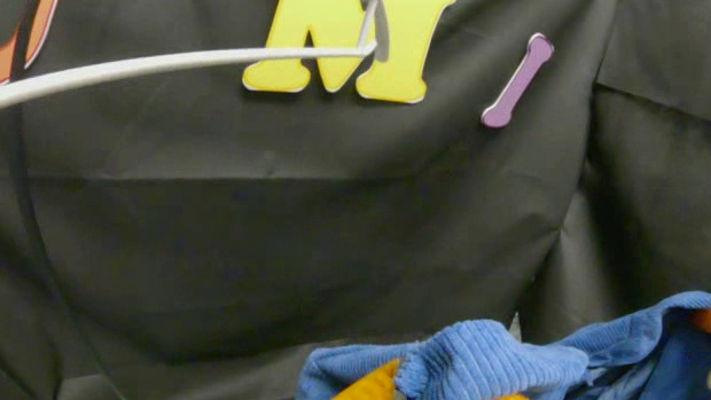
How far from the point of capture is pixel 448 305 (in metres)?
0.862

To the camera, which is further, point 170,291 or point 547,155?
point 547,155

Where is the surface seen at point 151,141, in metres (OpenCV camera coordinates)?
(-0.286, -0.090, 0.447)

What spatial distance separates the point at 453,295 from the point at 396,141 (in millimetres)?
490

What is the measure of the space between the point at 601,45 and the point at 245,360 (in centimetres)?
120.4

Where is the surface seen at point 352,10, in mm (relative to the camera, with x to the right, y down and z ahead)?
(-17, -305, 461)

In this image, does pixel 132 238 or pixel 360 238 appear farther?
pixel 360 238

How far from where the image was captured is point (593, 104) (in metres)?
0.730

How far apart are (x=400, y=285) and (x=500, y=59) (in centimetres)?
57.2

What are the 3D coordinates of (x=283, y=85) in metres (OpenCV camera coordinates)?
(-0.105, -0.178, 0.482)

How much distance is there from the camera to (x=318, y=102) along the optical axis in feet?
1.685

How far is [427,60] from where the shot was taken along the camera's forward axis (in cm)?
54.5

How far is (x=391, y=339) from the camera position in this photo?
0.871 metres

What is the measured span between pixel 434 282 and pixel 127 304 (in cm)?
65.3

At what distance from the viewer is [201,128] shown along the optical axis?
469 millimetres

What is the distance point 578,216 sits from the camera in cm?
78.5

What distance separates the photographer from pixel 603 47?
2.143 feet

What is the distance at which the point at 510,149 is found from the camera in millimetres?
699

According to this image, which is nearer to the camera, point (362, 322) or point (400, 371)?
point (400, 371)

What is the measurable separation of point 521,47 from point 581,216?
49.3cm

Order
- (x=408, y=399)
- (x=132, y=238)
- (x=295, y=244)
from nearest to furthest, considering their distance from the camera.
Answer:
(x=408, y=399)
(x=132, y=238)
(x=295, y=244)

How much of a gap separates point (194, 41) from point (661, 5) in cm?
97.8

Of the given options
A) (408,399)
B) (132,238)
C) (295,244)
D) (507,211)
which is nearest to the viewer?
(408,399)
